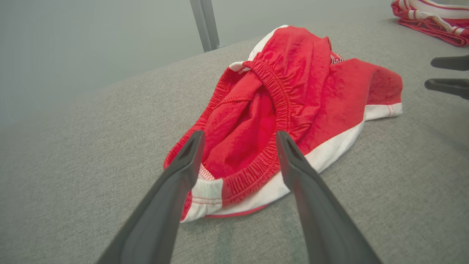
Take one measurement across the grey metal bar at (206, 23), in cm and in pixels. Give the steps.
Actual size ≈ 6.8 cm
Endpoints: (197, 26), (215, 21)
Apparent size = sqrt((215 - 197)^2 + (26 - 21)^2) = 19 px
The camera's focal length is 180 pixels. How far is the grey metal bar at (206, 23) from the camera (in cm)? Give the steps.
Distance = focal length * actual size / apparent size = 180 * 6.8 / 19 = 64.4 cm
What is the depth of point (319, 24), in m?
0.402
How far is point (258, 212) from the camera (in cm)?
15.3
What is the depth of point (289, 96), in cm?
18.9
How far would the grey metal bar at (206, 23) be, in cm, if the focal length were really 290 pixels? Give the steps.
Distance = focal length * actual size / apparent size = 290 * 6.8 / 19 = 103.8 cm
